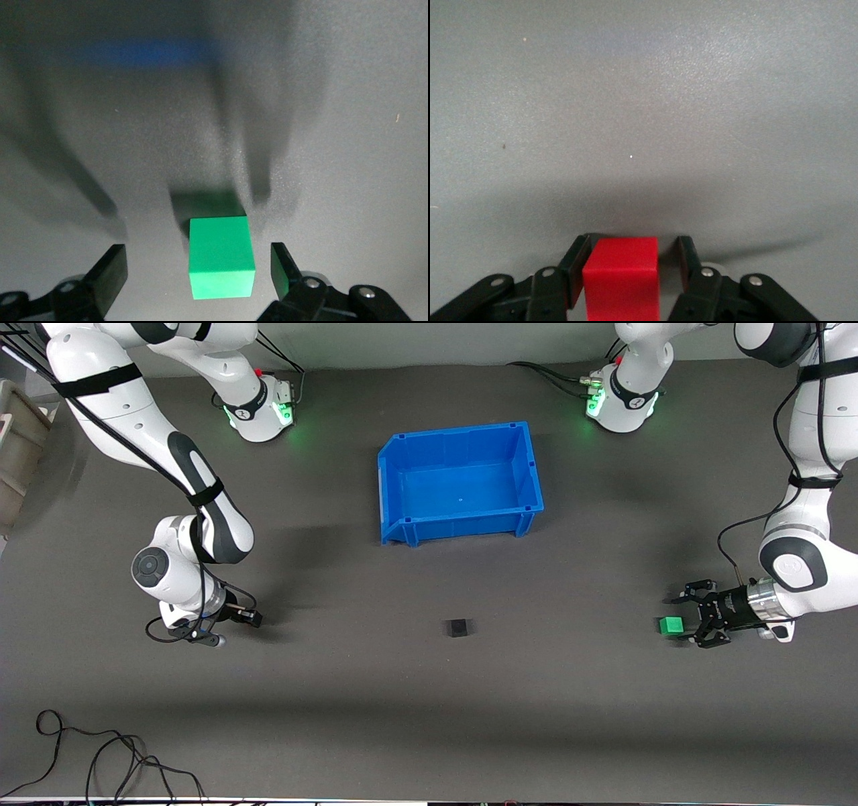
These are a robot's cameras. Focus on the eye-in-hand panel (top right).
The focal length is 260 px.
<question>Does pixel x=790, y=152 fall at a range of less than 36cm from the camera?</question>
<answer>yes</answer>
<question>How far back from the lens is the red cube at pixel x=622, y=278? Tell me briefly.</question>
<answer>About 11.7cm from the camera.</answer>
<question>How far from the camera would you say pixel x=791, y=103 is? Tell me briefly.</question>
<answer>Maybe 14.1cm.</answer>
